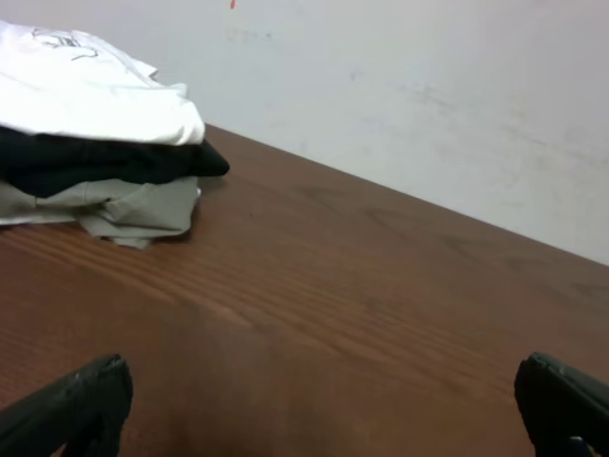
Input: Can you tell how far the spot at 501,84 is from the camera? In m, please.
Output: 0.519 m, roughly.
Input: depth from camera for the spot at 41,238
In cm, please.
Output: Looks like 33.3 cm.
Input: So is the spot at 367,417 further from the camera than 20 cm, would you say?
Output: Yes
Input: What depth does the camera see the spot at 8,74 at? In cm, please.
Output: It's roughly 29.7 cm from the lens.
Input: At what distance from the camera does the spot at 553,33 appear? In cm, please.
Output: 48.1 cm.
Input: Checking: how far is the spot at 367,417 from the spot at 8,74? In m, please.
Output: Best guess: 0.346 m.
